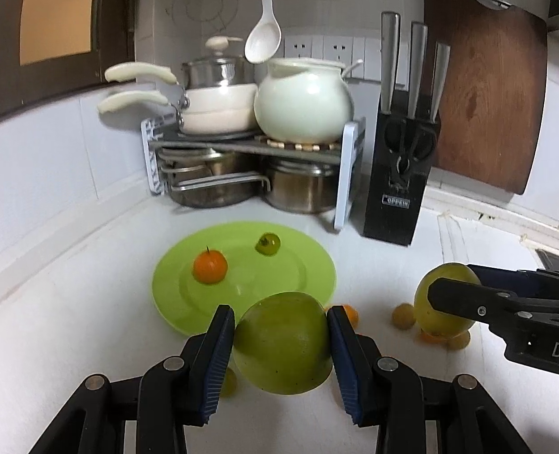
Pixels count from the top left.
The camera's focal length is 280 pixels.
(1) Estimate depth: the surface at [478, 131]. A rough figure will do.
Solution: The camera is 0.40 m from the surface at [478, 131].
(2) Estimate depth: the surface at [306, 211]. A rough figure will do.
Solution: The camera is 0.48 m from the surface at [306, 211].
(3) Estimate depth: the surface at [120, 222]. A rough figure will do.
Solution: The camera is 0.46 m from the surface at [120, 222].
(4) Estimate depth: the surface at [317, 38]. A rough figure will do.
Solution: The camera is 0.47 m from the surface at [317, 38].
